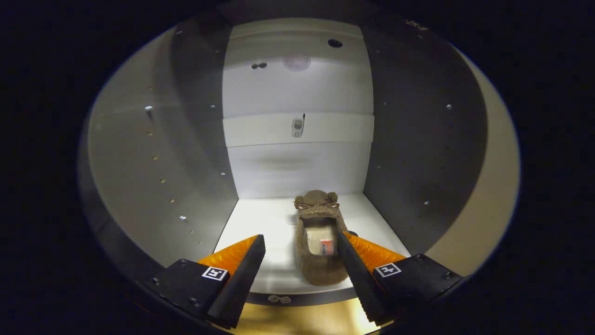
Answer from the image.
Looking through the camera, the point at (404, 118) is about 205 millimeters away.
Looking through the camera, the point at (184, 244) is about 132 millimeters away.
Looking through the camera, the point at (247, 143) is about 323 millimeters away.
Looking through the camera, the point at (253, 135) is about 316 millimeters away.
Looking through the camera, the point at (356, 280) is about 75 millimeters away.
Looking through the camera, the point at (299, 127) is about 316 millimeters away.
